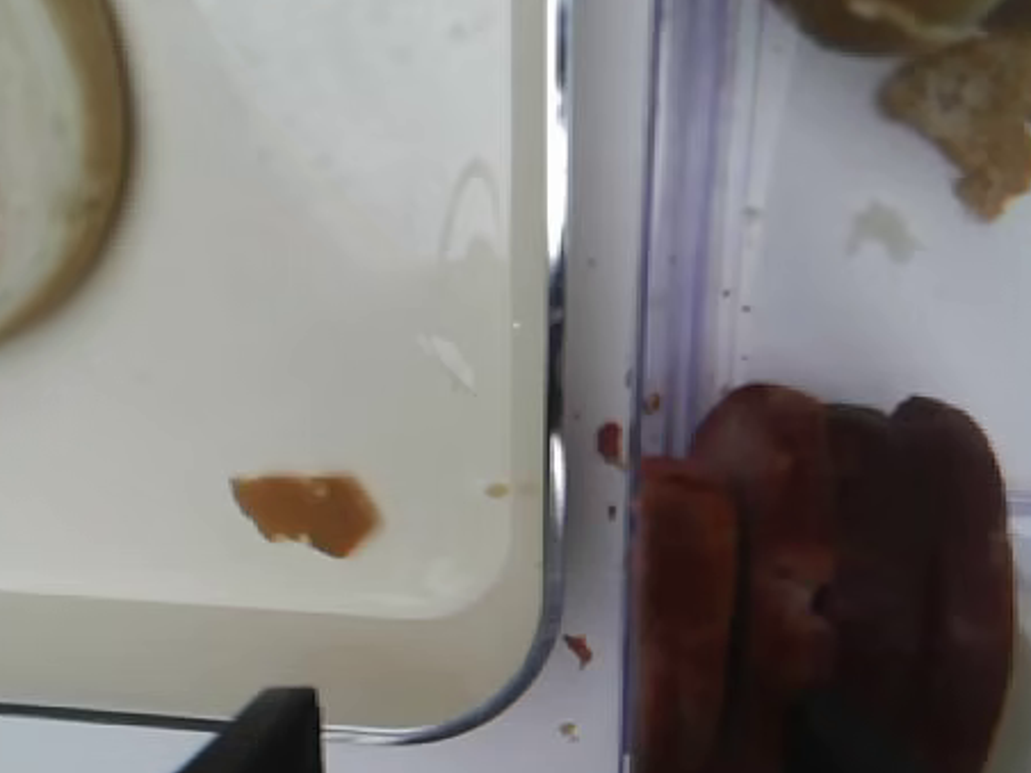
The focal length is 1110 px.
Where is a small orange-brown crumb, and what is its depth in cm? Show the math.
Pixel: (304, 509)
Edges: (247, 516), (379, 516)
Size in pixels = 379 - 247 = 132 px
Physical size ≈ 2.4 cm
Depth = focal length × physical size / size in pixels = 1110 × 2.4 / 132 = 20.2 cm
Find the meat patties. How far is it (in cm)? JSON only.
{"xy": [817, 628], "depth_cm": 13.4}
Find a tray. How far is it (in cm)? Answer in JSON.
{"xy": [279, 621], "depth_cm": 20.6}
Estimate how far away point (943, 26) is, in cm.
10.5
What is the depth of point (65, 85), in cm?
16.4
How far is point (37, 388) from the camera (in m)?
0.196
